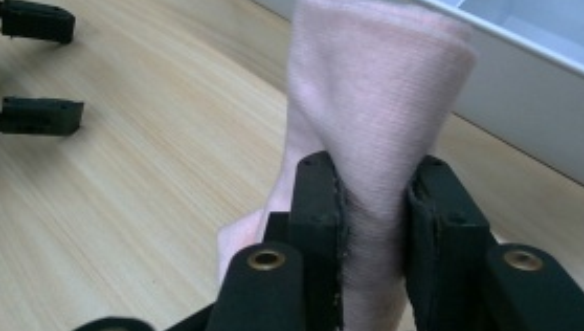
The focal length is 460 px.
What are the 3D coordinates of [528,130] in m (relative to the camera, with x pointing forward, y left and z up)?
(0.189, -0.103, 0.015)

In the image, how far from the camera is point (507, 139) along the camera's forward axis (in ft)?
0.68

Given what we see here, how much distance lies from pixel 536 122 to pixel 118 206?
0.21 m

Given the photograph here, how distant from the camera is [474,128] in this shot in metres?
0.22

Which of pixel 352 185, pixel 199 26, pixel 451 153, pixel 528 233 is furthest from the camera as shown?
pixel 199 26

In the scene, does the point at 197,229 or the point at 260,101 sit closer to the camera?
the point at 197,229

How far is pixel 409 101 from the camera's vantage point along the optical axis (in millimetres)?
80

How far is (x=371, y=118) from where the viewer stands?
8.3 centimetres

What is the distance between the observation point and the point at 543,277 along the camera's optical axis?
6.2 centimetres

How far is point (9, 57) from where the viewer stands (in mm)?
337

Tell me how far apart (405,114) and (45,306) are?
0.753 feet

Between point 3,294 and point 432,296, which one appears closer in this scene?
point 432,296

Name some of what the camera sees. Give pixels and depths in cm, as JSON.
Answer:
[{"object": "rolled pale pink cloth", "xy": [379, 109], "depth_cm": 8.2}]

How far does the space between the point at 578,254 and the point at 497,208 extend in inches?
1.51

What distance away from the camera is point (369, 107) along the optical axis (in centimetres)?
8.3

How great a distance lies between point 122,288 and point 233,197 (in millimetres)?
70

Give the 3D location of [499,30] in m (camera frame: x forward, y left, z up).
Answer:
(0.151, -0.072, 0.047)

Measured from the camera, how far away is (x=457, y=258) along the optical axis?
0.07m
